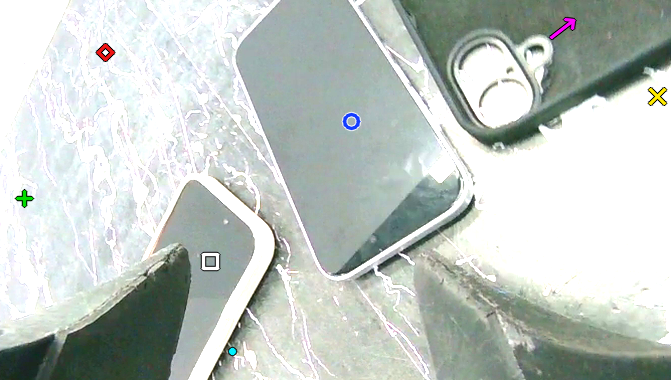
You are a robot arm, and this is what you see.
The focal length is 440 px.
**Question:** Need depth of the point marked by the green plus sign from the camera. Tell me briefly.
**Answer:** Around 396 millimetres.

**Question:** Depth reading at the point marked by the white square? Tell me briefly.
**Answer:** 219 millimetres from the camera.

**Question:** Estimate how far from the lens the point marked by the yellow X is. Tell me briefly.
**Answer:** It's 138 millimetres away.

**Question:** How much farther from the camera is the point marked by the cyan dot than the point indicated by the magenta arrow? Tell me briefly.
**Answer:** 65 millimetres, approximately.

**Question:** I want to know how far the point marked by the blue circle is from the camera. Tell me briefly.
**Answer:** Somewhere near 187 millimetres.

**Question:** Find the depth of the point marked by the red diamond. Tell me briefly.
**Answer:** 345 millimetres or so.

